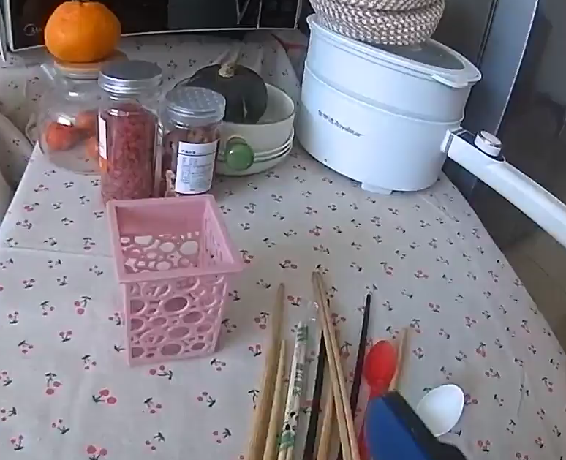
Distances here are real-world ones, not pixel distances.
Q: How far from point (197,159) is point (123,227)? Tell me briefly.
A: Best guess: 14.0 centimeters.
Q: Depth reading at point (123,227)? Tell me briefly.
A: Roughly 30.1 centimeters from the viewpoint.
Q: Which of point (333,312) and point (238,365) is the camera farther from? Answer in a sentence.
A: Point (333,312) is more distant.
Q: Does point (536,249) appear deeper in the image than point (132,21)? (Y/N)
A: Y.
Q: Distance between point (132,21) and point (512,390) please
Answer in a sentence.
A: My estimate is 61.8 centimeters.
Q: Find the distance between point (512,390) and the camera. Answer in a sentence.
A: It's about 36.5 centimeters away.
Q: Taking depth into account, what's the distance between point (238,365) and point (536,249)? Tell me briefly.
A: Straight line: 116.0 centimeters.
